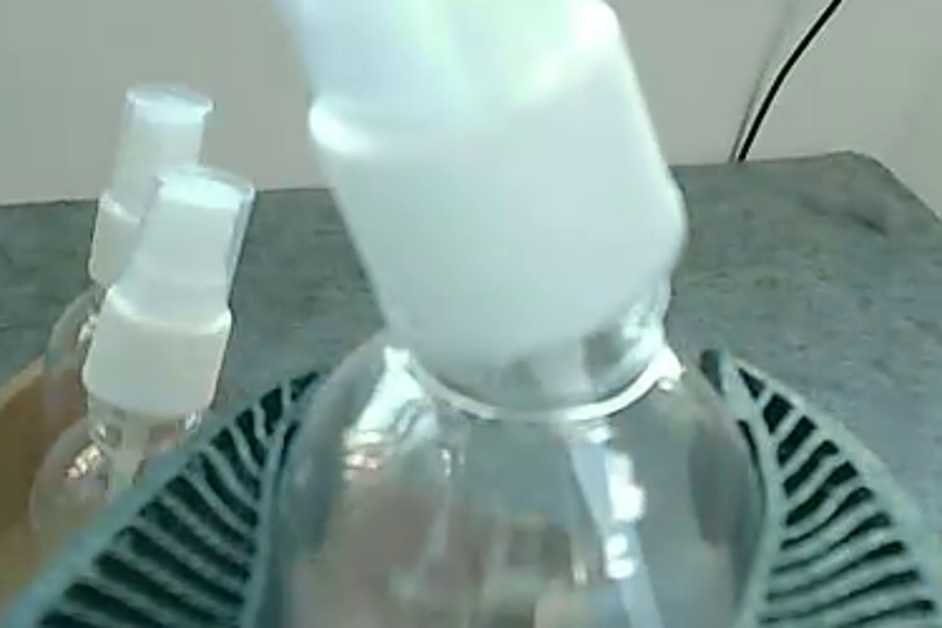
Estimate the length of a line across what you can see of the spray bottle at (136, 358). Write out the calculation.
Physical span ≈ 2.2 cm
Edge pixels: (94, 342), (213, 388)
Span in the image = sqrt((213 - 94)^2 + (388 - 342)^2) = 128 px
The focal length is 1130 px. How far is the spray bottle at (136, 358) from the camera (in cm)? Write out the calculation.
Depth = focal length * physical span / span in the image = 1130 * 2.2 / 128 = 19.4 cm
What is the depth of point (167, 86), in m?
0.450
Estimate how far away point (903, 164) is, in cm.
61.8
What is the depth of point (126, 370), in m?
0.194
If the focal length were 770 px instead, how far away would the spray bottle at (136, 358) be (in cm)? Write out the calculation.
Depth = focal length * physical span / span in the image = 770 * 2.2 / 128 = 13.2 cm
